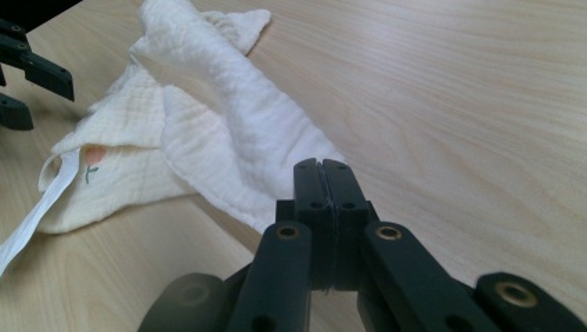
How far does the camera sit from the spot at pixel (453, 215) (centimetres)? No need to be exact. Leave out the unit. 14
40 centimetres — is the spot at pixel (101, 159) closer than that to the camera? yes
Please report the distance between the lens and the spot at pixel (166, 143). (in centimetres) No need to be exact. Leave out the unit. 20
